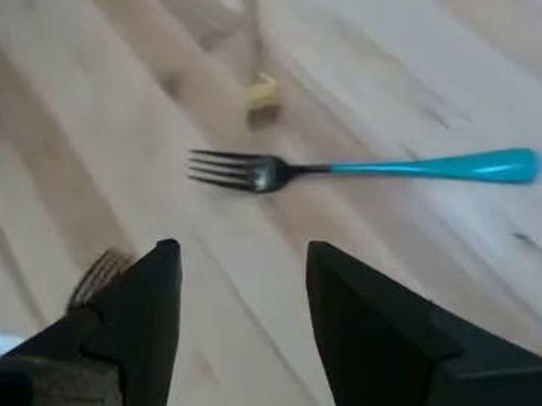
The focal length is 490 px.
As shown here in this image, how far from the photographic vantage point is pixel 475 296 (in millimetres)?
286

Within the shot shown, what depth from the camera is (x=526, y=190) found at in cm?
29.3

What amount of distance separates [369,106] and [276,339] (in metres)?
0.159

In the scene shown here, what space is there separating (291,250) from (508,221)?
0.122 m

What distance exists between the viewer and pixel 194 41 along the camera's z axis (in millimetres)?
376

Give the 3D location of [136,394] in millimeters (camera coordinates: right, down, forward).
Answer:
(-18, 26, 66)

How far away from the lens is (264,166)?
333mm

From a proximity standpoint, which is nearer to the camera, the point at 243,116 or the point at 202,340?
the point at 202,340

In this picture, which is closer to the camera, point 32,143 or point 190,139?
point 190,139

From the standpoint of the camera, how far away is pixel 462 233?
0.968 ft

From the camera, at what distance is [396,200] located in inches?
12.16

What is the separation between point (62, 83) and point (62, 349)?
0.396 m

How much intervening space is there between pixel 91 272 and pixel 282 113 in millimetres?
179

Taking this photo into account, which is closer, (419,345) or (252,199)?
(419,345)

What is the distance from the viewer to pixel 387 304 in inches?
3.09

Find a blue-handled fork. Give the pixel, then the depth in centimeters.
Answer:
(372,170), 31.3 centimeters

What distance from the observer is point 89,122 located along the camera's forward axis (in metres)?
0.384

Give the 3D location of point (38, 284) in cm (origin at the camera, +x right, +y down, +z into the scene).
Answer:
(-17.9, 6.4, 35.8)
